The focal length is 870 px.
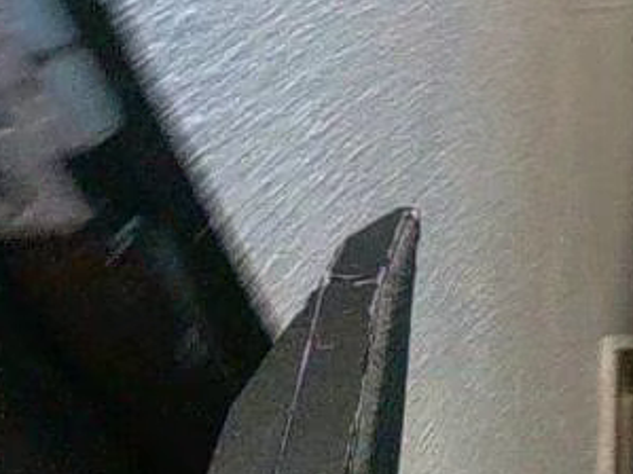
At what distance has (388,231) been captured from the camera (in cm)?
10.2

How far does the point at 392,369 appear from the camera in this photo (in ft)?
0.28

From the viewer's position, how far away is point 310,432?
7.5cm

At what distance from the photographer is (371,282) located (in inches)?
3.56

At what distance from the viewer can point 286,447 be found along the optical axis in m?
0.07

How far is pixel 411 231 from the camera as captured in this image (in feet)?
0.34
